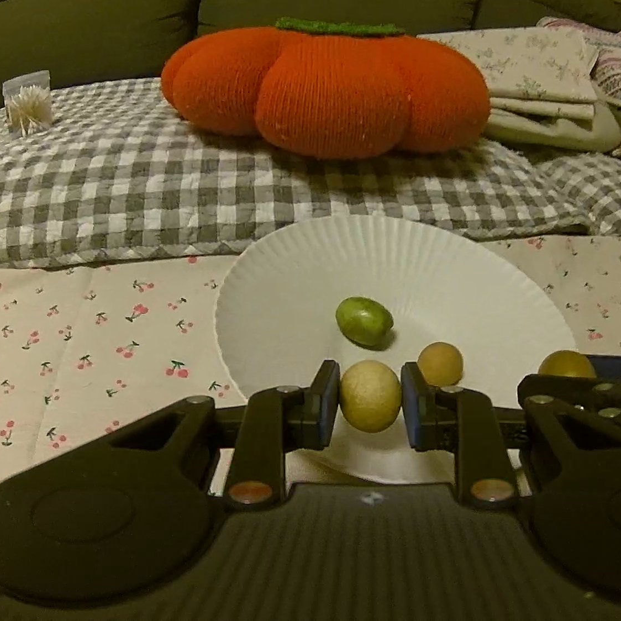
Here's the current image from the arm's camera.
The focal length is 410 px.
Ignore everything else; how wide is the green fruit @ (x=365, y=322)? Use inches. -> Best guess: 1.3 in.
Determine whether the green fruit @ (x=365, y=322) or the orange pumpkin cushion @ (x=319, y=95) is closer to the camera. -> It looks like the green fruit is nearer.
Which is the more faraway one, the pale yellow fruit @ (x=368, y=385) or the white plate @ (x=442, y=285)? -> The white plate, it's more distant.
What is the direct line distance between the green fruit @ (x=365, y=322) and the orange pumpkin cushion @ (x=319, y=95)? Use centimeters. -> Somewhere around 17.9 cm.
